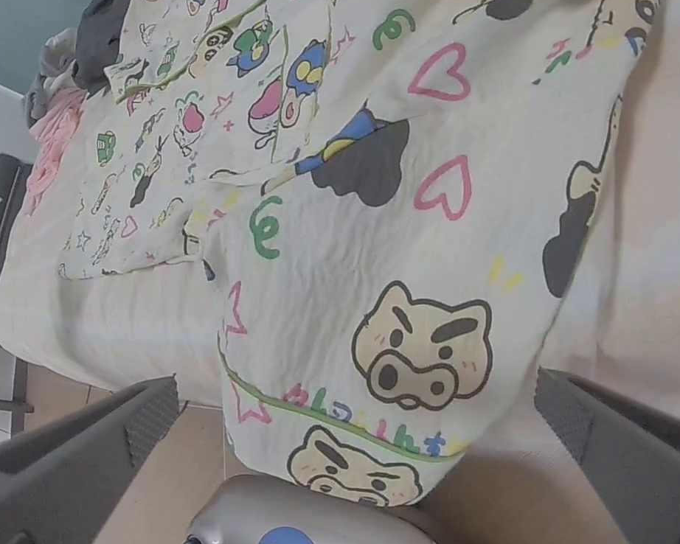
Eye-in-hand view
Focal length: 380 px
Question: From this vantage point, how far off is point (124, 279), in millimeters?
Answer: approx. 278 millimeters

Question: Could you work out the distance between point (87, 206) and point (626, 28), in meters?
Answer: approx. 0.490 meters

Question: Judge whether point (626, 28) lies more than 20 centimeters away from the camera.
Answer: no

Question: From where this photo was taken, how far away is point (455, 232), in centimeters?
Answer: approx. 11.3 centimeters

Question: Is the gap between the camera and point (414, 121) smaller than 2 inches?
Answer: no

